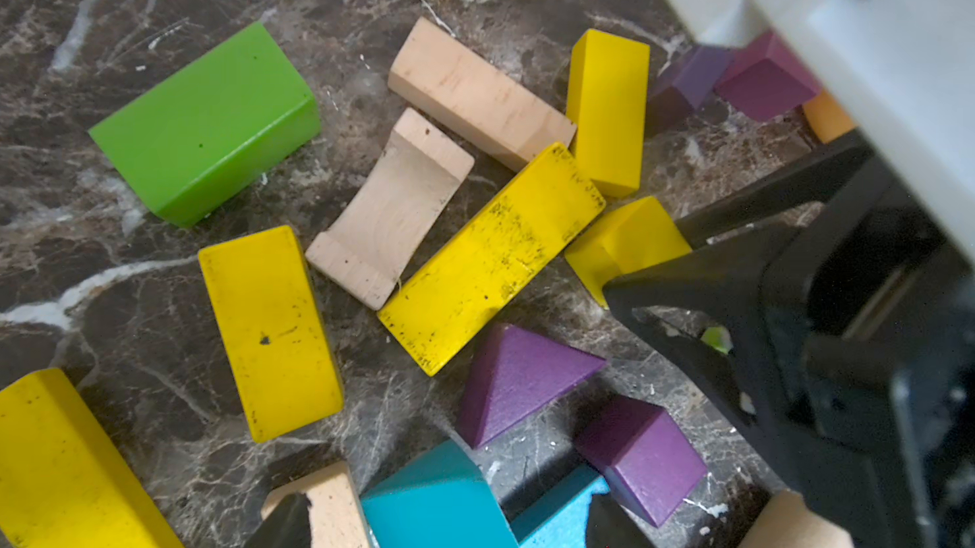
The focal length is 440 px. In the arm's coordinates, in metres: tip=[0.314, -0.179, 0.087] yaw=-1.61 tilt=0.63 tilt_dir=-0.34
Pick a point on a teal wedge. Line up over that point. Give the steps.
Teal wedge: pixel (436, 518)
Spot straight below the gripper: (404, 433)
Offset right in the picture ~ 0.008 m
Offset up in the picture ~ -0.022 m
Picture right, in the arm's axes = (cos(yaw), sin(yaw)) = (cos(-1.61), sin(-1.61)) = (-0.039, -0.999)
Picture up, in the arm's axes = (-sin(yaw), cos(yaw)) = (0.999, -0.039)
Move = offset right * picture right + offset up * picture up = 0.008 * (-0.039, -0.999) + (-0.022) * (0.999, -0.039) = (-0.022, -0.007) m
Goal = tip + move = (0.314, -0.179) + (-0.022, -0.007) = (0.292, -0.186) m
Length of the move = sqrt((-0.022)**2 + (-0.007)**2) = 0.023 m
Already lined up (within 0.02 m)? 0.023 >= 0.02, so no
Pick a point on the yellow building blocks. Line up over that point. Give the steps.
Yellow building blocks: pixel (268, 331)
Spot straight below the gripper: (404, 433)
Offset right in the picture ~ -0.045 m
Offset up in the picture ~ 0.036 m
Picture right, in the arm's axes = (cos(yaw), sin(yaw)) = (cos(-1.61), sin(-1.61)) = (-0.039, -0.999)
Picture up, in the arm's axes = (-sin(yaw), cos(yaw)) = (0.999, -0.039)
Move = offset right * picture right + offset up * picture up = -0.045 * (-0.039, -0.999) + 0.036 * (0.999, -0.039) = (0.038, 0.044) m
Goal = tip + move = (0.314, -0.179) + (0.038, 0.044) = (0.352, -0.135) m
Length of the move = sqrt(0.038**2 + 0.044**2) = 0.058 m
Already lined up (within 0.02 m)? 0.058 >= 0.02, so no
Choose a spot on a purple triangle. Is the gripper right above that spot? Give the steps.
Purple triangle: pixel (519, 380)
Spot straight below the gripper: (404, 433)
Offset right in the picture ~ 0.035 m
Offset up in the picture ~ 0.020 m
Picture right, in the arm's axes = (cos(yaw), sin(yaw)) = (cos(-1.61), sin(-1.61)) = (-0.039, -0.999)
Picture up, in the arm's axes = (-sin(yaw), cos(yaw)) = (0.999, -0.039)
Move = offset right * picture right + offset up * picture up = 0.035 * (-0.039, -0.999) + 0.020 * (0.999, -0.039) = (0.019, -0.036) m
Goal = tip + move = (0.314, -0.179) + (0.019, -0.036) = (0.333, -0.215) m
Length of the move = sqrt(0.019**2 + (-0.036)**2) = 0.041 m
Lined up (within 0.02 m)? 0.041 >= 0.02, so no
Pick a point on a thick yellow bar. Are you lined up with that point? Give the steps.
Thick yellow bar: pixel (72, 509)
Spot straight below the gripper: (404, 433)
Offset right in the picture ~ -0.103 m
Offset up in the picture ~ -0.013 m
Picture right, in the arm's axes = (cos(yaw), sin(yaw)) = (cos(-1.61), sin(-1.61)) = (-0.039, -0.999)
Picture up, in the arm's axes = (-sin(yaw), cos(yaw)) = (0.999, -0.039)
Move = offset right * picture right + offset up * picture up = -0.103 * (-0.039, -0.999) + (-0.013) * (0.999, -0.039) = (-0.009, 0.103) m
Goal = tip + move = (0.314, -0.179) + (-0.009, 0.103) = (0.305, -0.076) m
Length of the move = sqrt((-0.009)**2 + 0.103**2) = 0.103 m
Lined up (within 0.02 m)? 0.103 >= 0.02, so no
